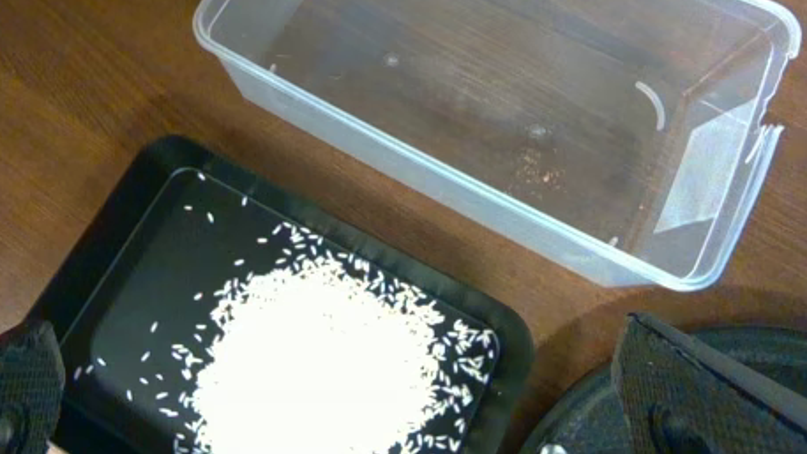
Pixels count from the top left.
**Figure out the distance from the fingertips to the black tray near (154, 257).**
Looks like 32.1 centimetres.

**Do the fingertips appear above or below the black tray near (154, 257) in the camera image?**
In the camera image, the fingertips are below the black tray near (154, 257).

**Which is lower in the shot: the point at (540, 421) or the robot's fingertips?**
In the shot, the point at (540, 421) appears lower than the robot's fingertips.

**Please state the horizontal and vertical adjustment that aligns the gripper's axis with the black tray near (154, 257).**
It's 12.7 centimetres left and 16.6 centimetres down in the gripper's frame.

